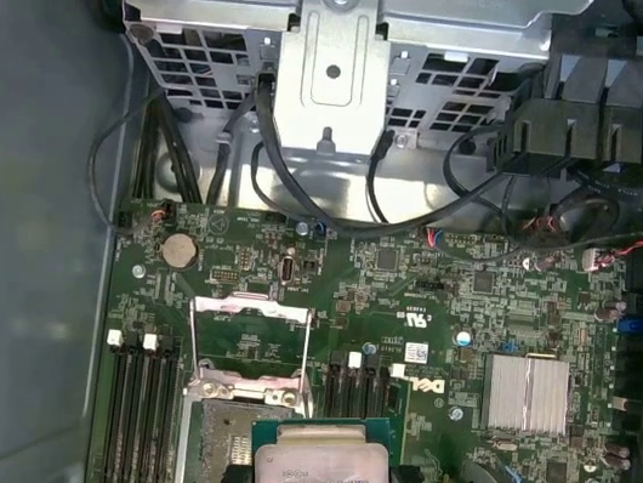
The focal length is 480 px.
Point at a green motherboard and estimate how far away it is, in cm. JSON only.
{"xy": [425, 336], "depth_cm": 28.3}
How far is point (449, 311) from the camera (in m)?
0.283
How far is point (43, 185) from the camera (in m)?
0.207
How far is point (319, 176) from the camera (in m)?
0.303
